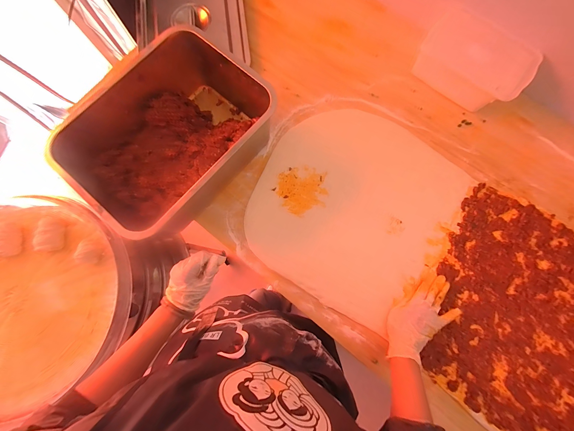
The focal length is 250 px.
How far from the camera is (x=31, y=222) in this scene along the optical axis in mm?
615

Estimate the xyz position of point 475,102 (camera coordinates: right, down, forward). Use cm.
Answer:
(48.4, -29.1, 63.8)

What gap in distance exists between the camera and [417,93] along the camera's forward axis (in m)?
0.683

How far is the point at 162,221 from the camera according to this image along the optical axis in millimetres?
462

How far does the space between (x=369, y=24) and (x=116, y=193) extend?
2.713ft

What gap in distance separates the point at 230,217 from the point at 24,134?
1.608 m

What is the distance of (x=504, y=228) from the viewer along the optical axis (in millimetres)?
603

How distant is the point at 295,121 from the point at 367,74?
243mm

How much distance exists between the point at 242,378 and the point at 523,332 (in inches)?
25.40

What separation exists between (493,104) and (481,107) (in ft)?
0.134

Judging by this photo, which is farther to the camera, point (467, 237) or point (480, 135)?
point (480, 135)

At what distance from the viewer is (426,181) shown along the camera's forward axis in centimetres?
62.7

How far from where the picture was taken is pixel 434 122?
67.0 cm

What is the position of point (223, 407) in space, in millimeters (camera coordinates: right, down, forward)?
(-59, 179, 232)

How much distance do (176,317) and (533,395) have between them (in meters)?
0.749

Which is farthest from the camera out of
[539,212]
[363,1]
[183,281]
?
[363,1]

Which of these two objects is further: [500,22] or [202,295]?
[500,22]

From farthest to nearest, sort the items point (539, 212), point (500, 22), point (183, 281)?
point (500, 22)
point (539, 212)
point (183, 281)

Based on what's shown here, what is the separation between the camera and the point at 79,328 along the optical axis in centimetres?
56.3

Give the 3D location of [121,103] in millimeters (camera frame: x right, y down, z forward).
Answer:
(-367, -247, 551)

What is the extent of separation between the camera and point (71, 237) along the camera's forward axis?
60.5 centimetres

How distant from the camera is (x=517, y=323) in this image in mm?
559

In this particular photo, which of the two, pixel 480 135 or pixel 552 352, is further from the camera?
pixel 480 135
